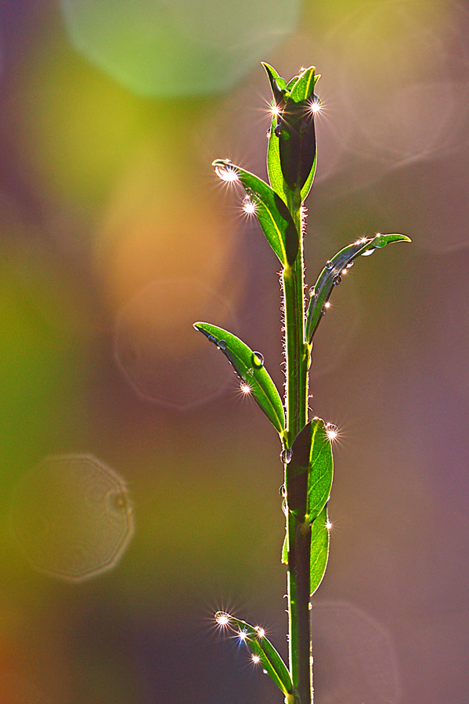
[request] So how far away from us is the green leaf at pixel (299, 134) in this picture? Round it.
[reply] Its depth is about 7 cm.
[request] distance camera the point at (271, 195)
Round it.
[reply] It's roughly 8 cm from the lens.
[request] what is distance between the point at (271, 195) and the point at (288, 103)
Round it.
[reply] 1 cm or so.
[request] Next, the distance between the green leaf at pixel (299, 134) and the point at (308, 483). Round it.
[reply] Close to 4 cm.
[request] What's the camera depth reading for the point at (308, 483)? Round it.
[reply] Roughly 7 cm.
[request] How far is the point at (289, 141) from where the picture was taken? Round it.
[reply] Around 7 cm.
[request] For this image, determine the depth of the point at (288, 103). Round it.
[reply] Maybe 7 cm.
